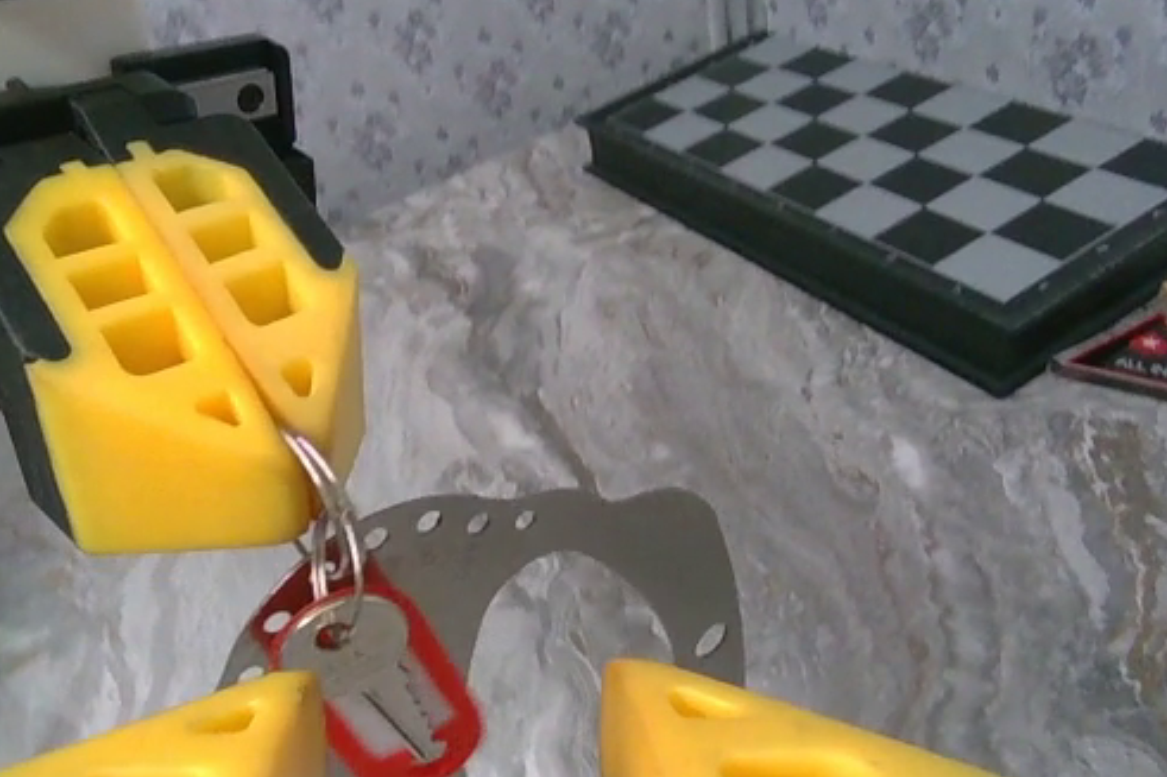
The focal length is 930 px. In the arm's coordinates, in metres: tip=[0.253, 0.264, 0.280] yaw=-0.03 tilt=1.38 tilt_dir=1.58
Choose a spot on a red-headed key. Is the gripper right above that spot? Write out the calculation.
Red-headed key: pixel (405, 721)
Where the gripper would land: below the image
Gap right in the image ≈ -0.016 m
Gap up in the image ≈ 0.023 m
Image right, in the arm's axes = (cos(yaw), sin(yaw)) = (cos(-0.03), sin(-0.03)) = (1.000, -0.030)
Image up, in the arm's axes = (-sin(yaw), cos(yaw)) = (0.030, 1.000)
Move = gap right * image right + gap up * image up = -0.016 * (1.000, -0.030) + 0.023 * (0.030, 1.000) = (-0.015, 0.023) m
Goal = tip + move = (0.253, 0.264) + (-0.015, 0.023) = (0.238, 0.287) m
Distance to move = sqrt((-0.015)^2 + 0.023^2) = 0.027 m
Lined up (within 0.02 m)? 0.027 >= 0.02, so no
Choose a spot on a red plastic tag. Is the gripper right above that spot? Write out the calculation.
Red plastic tag: pixel (362, 740)
Where the gripper would land: below the image
Gap right in the image ≈ -0.022 m
Gap up in the image ≈ 0.020 m
Image right, in the arm's axes = (cos(yaw), sin(yaw)) = (cos(-0.03), sin(-0.03)) = (1.000, -0.030)
Image up, in the arm's axes = (-sin(yaw), cos(yaw)) = (0.030, 1.000)
Move = gap right * image right + gap up * image up = -0.022 * (1.000, -0.030) + 0.020 * (0.030, 1.000) = (-0.021, 0.021) m
Goal = tip + move = (0.253, 0.264) + (-0.021, 0.021) = (0.232, 0.285) m
Distance to move = sqrt((-0.021)^2 + 0.021^2) = 0.030 m
Lined up (within 0.02 m)? 0.030 >= 0.02, so no
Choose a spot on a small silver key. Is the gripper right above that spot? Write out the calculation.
Small silver key: pixel (357, 661)
Where the gripper would land: below the image
Gap right in the image ≈ -0.019 m
Gap up in the image ≈ 0.024 m
Image right, in the arm's axes = (cos(yaw), sin(yaw)) = (cos(-0.03), sin(-0.03)) = (1.000, -0.030)
Image up, in the arm's axes = (-sin(yaw), cos(yaw)) = (0.030, 1.000)
Move = gap right * image right + gap up * image up = -0.019 * (1.000, -0.030) + 0.024 * (0.030, 1.000) = (-0.018, 0.025) m
Goal = tip + move = (0.253, 0.264) + (-0.018, 0.025) = (0.235, 0.289) m
Distance to move = sqrt((-0.018)^2 + 0.025^2) = 0.031 m
Lined up (within 0.02 m)? 0.031 >= 0.02, so no
